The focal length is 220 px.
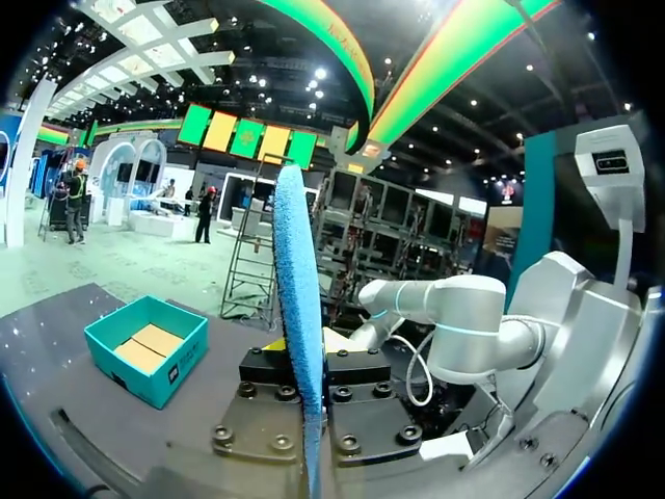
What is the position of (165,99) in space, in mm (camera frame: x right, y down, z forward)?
(-5425, -5096, 4666)

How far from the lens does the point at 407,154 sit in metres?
6.563

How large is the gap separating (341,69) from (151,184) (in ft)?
18.154

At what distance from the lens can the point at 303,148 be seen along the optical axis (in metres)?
6.423

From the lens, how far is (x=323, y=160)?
6.714m

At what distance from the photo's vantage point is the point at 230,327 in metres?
0.902

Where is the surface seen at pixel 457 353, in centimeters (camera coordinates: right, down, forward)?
(20.4, 16.2, 26.5)

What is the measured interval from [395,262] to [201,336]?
6.996 ft

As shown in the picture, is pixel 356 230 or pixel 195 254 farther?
pixel 195 254

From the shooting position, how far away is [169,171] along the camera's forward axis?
4955mm

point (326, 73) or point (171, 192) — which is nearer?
point (326, 73)

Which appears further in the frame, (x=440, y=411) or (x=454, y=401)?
(x=454, y=401)

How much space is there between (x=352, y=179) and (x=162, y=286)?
2882 mm

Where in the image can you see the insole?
(296, 313)

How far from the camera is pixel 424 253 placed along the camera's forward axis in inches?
96.95

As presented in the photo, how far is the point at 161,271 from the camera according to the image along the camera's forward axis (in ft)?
9.396

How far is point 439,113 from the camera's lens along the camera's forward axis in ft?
14.964

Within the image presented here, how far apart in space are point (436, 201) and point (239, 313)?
273.2cm
